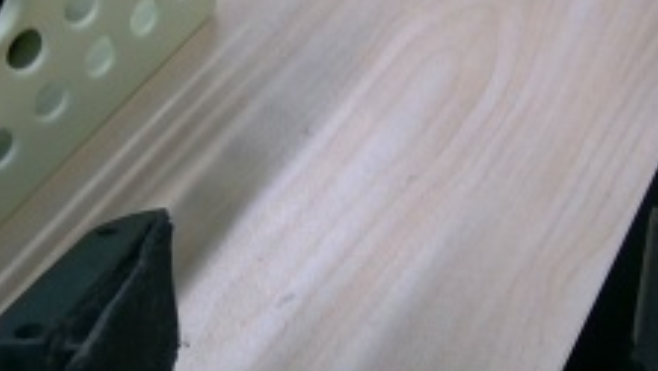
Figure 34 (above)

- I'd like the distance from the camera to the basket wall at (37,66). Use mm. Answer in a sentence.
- From where the picture was taken, the basket wall at (37,66) is about 129 mm away.
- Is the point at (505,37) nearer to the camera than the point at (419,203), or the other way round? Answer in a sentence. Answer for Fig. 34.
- Of the point at (419,203) and the point at (505,37), the shallower in depth is the point at (419,203).
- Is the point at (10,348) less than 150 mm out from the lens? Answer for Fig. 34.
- yes
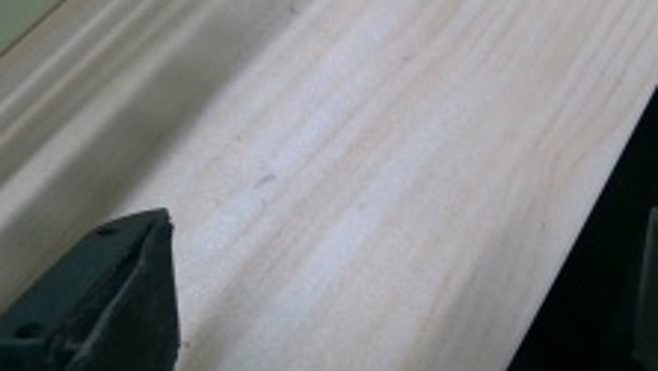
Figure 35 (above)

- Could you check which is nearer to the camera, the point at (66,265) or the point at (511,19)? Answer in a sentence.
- Between the point at (66,265) and the point at (511,19), the one closer to the camera is the point at (66,265).
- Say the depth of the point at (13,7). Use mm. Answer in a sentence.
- Measured from the camera, the point at (13,7) is 135 mm away.
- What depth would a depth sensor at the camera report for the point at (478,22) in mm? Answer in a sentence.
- The z-distance from the camera to the point at (478,22) is 154 mm.
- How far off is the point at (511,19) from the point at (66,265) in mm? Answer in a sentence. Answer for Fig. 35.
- The point at (511,19) lies at a distance from the point at (66,265) of about 118 mm.
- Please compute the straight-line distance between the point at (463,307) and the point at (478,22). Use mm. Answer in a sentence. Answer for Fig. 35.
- The straight-line distance between the point at (463,307) and the point at (478,22) is 71 mm.
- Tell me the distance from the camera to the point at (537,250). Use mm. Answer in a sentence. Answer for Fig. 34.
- The range from the camera to the point at (537,250) is 152 mm.
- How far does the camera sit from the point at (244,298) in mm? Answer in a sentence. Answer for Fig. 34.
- In camera coordinates, the point at (244,298) has a depth of 143 mm.
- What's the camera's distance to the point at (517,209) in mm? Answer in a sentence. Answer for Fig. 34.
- The point at (517,209) appears at a camera distance of 157 mm.
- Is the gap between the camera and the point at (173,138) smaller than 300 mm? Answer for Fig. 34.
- yes
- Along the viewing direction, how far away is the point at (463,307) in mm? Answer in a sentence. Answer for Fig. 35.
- The point at (463,307) has a depth from the camera of 121 mm.
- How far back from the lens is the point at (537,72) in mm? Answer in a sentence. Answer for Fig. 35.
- The point at (537,72) sits 148 mm from the camera.
